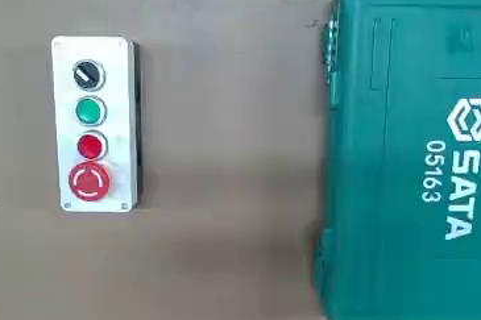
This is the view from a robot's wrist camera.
[request] Does the width of the round red emergency stop button located at <90, 181> exceed 2 inches?
[reply] No
[request] Tell me how far into the scene the small red button located at <90, 144> sits, measured from the camera. Use inches. Spell it out.
[reply] Nineteen inches
